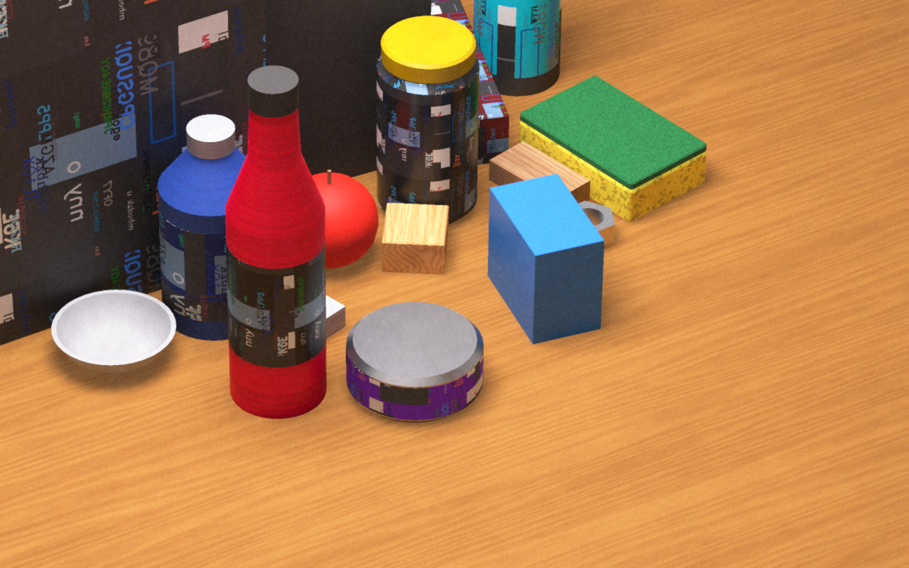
Measured from the camera, the block at [415, 238] is 263 centimetres away.
The bottle at [198, 227] sits 253 centimetres from the camera.
From the bottle at [198, 227] to the can at [414, 362] it is 16 centimetres.
